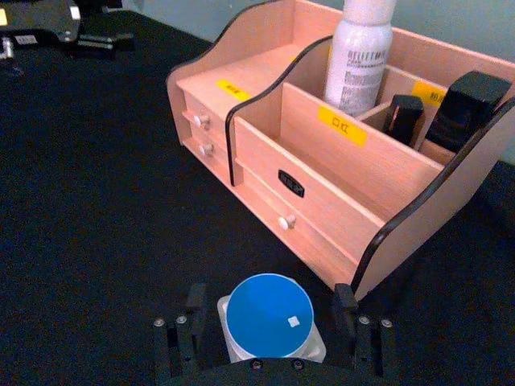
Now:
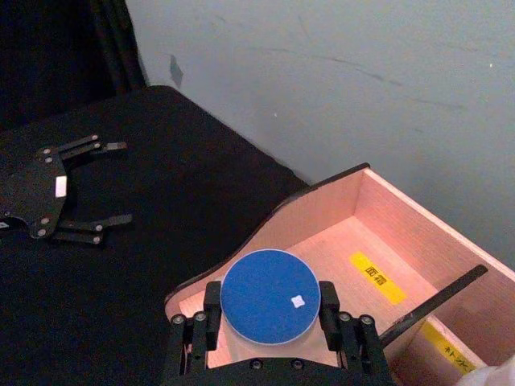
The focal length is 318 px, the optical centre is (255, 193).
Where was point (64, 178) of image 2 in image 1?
[76, 8]
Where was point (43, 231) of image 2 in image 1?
[68, 38]
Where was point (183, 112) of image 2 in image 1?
[148, 27]
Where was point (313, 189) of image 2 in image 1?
[261, 4]
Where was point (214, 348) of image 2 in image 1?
on the gripper
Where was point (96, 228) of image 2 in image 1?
[108, 40]
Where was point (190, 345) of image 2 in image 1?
on the gripper
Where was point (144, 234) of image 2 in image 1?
[131, 95]
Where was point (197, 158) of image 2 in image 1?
[167, 53]
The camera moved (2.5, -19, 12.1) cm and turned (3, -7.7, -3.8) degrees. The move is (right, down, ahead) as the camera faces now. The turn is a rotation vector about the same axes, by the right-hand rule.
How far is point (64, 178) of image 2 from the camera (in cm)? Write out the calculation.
Same point in image 1: (76, 8)
Lens distortion: small
With the camera's turn undone = (76, 8) rotated by (-3, 7.7, 3.8) degrees = (143, 31)
Disparity in y = 31 - 178 = -147 px
Pixels from centre = 31 - 193 = -162 px
Depth = (focal length * move down - pixels from centre * move ahead) / disparity = (318 * (-19) - (-162) * 12.1) / (-147) = (-6042 - (-1960.2)) / (-147) = -4081.8 / (-147) = 27.8 cm
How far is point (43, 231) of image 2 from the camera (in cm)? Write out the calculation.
Same point in image 1: (68, 38)
Lens distortion: small
With the camera's turn undone = (68, 38) rotated by (-3, 7.7, 3.8) degrees = (134, 57)
Disparity in y = 57 - 231 = -174 px
Pixels from centre = 57 - 193 = -136 px
Depth = (focal length * move down - pixels from centre * move ahead) / disparity = (318 * (-19) - (-136) * 12.1) / (-174) = (-6042 - (-1645.6)) / (-174) = -4396.4 / (-174) = 25.3 cm
